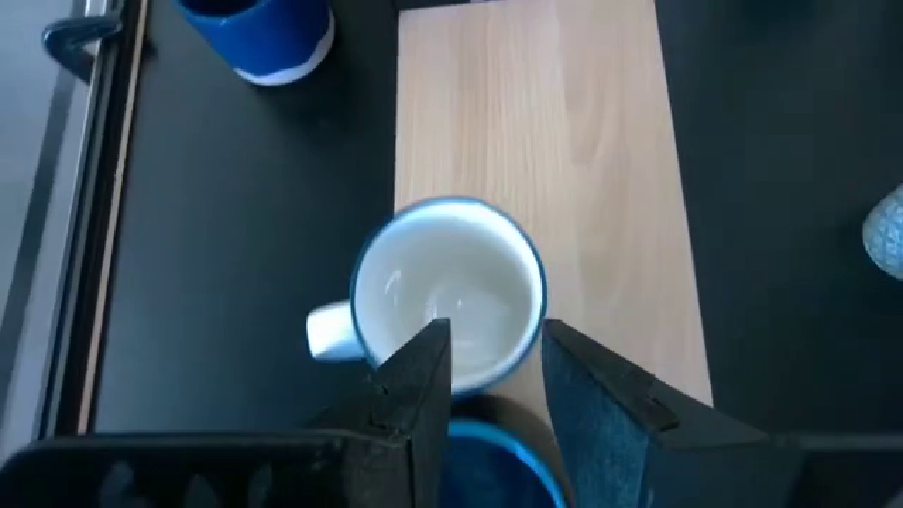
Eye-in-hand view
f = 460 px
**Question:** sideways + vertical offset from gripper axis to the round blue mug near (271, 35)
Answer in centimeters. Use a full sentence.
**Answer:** The alignment correction needed for the round blue mug near (271, 35) in gripper coordinates is 15.5 centimeters to the left and 9.8 centimeters up.

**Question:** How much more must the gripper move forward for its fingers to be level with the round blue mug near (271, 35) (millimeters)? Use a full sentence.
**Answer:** Counting only the direction the gripper points, the round blue mug near (271, 35) is ahead of the jaw tips by 296 millimeters.

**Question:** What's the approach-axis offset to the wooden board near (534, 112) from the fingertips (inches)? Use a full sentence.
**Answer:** Counting only the direction the gripper points, the wooden board near (534, 112) is ahead of the jaw tips by 9.3 inches.

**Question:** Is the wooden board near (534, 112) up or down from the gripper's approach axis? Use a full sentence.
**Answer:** For pointing at the wooden board near (534, 112), the required vertical shift in gripper coordinates is up.

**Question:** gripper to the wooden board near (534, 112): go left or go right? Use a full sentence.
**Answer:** Compared with the jaws, the wooden board near (534, 112) is off to the right.

